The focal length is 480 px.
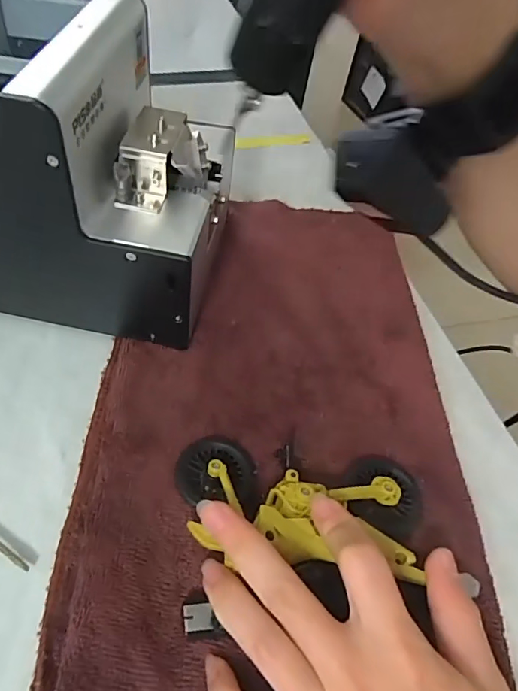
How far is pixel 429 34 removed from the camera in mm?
194

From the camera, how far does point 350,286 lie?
1.091 ft

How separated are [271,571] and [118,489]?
0.08m

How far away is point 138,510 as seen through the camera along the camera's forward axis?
8.72 inches

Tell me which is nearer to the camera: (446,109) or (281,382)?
(446,109)

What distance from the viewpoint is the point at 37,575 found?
208mm

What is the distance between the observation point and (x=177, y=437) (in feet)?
0.82

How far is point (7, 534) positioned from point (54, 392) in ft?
0.26

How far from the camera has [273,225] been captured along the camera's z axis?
0.36 metres

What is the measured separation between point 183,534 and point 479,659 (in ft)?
0.41

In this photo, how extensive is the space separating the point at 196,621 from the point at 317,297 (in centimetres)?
20.1

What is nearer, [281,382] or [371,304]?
[281,382]

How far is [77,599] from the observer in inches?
7.43

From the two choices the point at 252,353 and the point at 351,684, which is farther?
the point at 252,353

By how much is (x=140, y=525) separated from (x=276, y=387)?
108 mm

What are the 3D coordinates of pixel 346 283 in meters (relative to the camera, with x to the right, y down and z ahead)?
(0.056, -0.041, 0.331)

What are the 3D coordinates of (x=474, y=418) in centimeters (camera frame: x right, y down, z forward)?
(12.3, 4.3, 29.8)

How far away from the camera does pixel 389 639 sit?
0.18 meters

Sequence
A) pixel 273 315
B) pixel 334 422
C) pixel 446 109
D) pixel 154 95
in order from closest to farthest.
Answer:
pixel 446 109
pixel 334 422
pixel 273 315
pixel 154 95

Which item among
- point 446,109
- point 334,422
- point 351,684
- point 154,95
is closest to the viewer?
point 351,684

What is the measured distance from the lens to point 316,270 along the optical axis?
333 mm

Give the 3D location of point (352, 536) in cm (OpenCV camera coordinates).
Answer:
(3.7, 7.9, 20.2)

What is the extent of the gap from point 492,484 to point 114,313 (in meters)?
0.23
